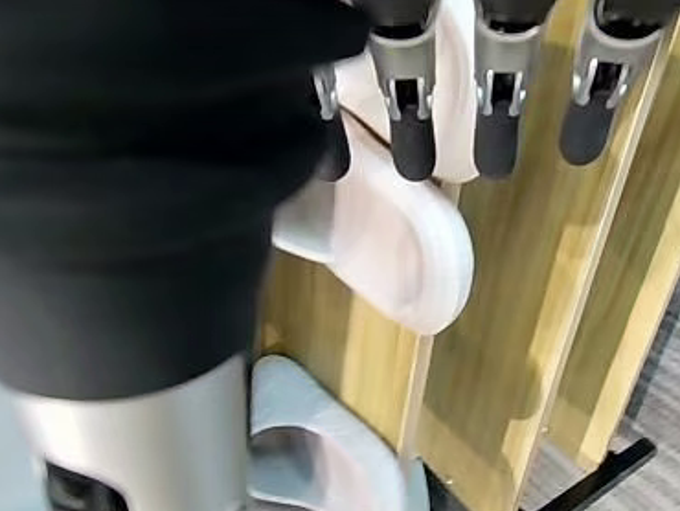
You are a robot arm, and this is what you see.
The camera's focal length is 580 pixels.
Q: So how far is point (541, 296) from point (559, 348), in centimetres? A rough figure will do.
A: Approximately 5 cm.
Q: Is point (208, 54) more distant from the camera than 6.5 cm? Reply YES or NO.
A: NO.
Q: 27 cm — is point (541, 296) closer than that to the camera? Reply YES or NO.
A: NO.
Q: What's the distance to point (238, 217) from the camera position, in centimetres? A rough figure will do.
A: Approximately 5 cm.
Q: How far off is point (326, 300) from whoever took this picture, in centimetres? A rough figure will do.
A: Approximately 45 cm.
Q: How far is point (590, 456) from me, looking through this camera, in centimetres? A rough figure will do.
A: Approximately 66 cm.
